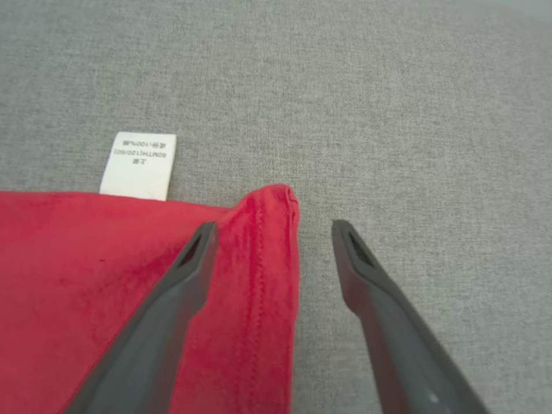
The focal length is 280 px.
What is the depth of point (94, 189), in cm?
11.7
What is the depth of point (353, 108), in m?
0.150
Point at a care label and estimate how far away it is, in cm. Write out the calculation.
Location: (138, 165)
Endpoints: (108, 160), (172, 167)
Size in pixels = sqrt((172 - 108)**2 + (167 - 160)**2) = 64 px
Physical size ~ 2.7 cm
Depth = focal length * physical size / size in pixels = 280 * 2.7 / 64 = 11.8 cm
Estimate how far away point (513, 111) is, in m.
0.170
